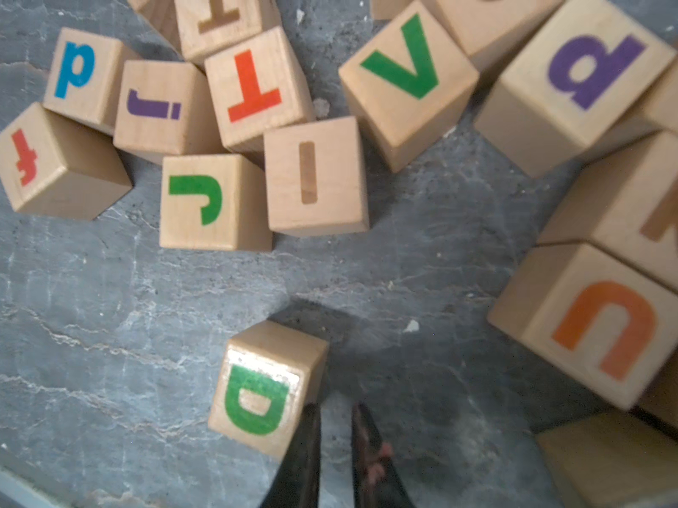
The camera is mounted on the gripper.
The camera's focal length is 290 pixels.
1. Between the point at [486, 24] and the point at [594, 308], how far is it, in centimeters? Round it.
Approximately 8 cm
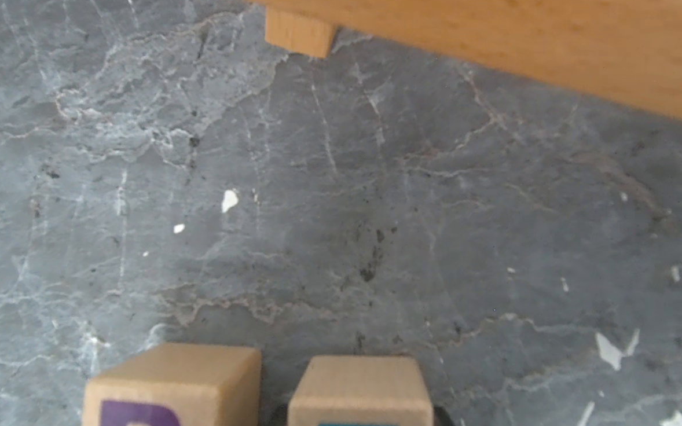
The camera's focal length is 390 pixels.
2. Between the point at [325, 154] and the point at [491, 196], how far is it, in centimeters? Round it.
Approximately 5 cm
